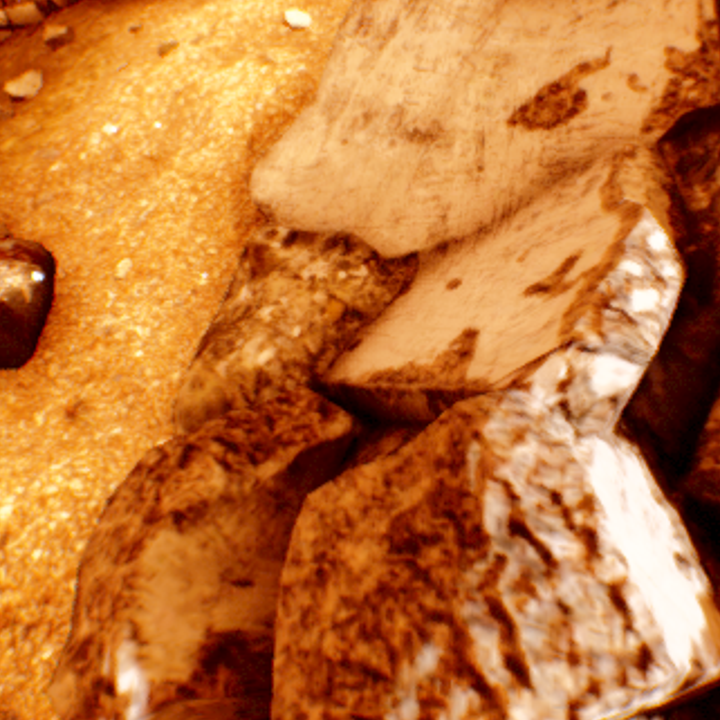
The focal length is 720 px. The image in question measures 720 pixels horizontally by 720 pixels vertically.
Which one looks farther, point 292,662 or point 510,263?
point 510,263

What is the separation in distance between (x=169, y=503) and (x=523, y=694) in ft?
6.10

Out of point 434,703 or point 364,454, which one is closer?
point 434,703

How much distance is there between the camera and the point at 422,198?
15.4ft

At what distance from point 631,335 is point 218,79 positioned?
4848 mm

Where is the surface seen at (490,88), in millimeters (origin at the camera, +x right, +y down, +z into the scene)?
(895, -1852, 4632)

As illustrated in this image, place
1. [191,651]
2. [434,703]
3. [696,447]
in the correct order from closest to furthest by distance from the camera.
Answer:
1. [434,703]
2. [191,651]
3. [696,447]

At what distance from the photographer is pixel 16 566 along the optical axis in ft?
15.3

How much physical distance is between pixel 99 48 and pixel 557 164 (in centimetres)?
546

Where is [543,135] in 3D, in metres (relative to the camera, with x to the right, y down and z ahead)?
(1.17, -1.43, 4.30)

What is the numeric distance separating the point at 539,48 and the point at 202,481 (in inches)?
134

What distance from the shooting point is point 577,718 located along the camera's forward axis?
80.7 inches

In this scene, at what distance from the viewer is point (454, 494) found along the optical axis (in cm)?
249

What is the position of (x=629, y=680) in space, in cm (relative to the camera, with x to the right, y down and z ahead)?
(79, 92, 209)

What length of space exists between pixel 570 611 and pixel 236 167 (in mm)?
4709

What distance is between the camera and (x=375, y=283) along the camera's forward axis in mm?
4560

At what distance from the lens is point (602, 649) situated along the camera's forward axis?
2138 mm

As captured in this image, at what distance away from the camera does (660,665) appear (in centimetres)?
211

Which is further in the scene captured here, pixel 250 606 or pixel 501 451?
pixel 250 606

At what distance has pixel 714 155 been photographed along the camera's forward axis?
148 inches

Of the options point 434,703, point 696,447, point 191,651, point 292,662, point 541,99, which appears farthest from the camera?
point 541,99

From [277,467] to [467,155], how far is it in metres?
2.37

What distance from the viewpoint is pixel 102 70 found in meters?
7.24
